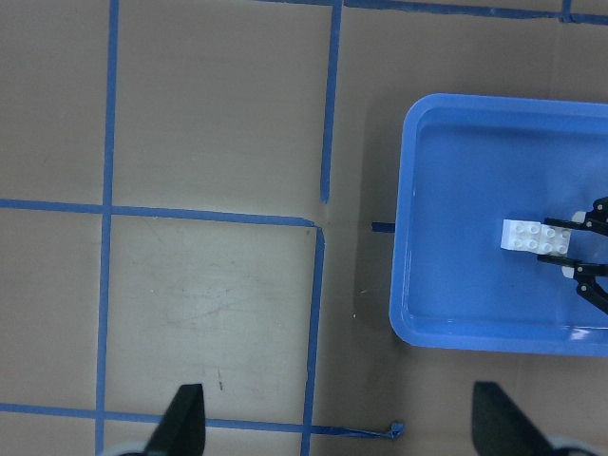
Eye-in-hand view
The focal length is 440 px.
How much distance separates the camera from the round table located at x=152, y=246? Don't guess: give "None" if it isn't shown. None
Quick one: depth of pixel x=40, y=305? 19.8 inches.
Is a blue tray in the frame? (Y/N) Y.
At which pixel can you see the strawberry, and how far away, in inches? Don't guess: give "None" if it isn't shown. None
